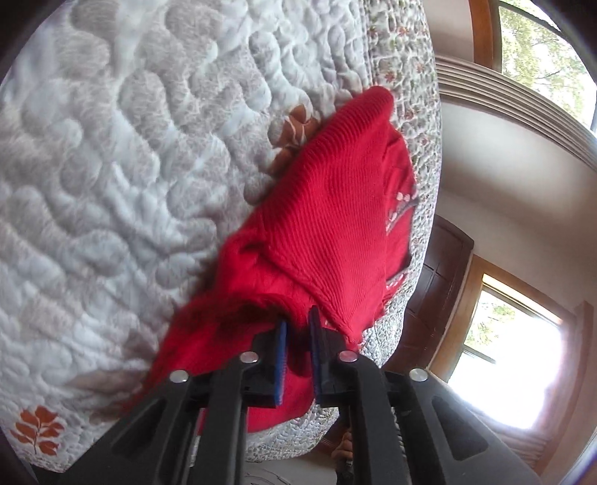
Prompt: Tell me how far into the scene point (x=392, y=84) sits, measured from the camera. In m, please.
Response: 0.164 m

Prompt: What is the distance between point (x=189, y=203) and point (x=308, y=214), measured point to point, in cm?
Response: 7.2 cm

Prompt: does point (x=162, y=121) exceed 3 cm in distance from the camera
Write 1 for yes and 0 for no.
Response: 1

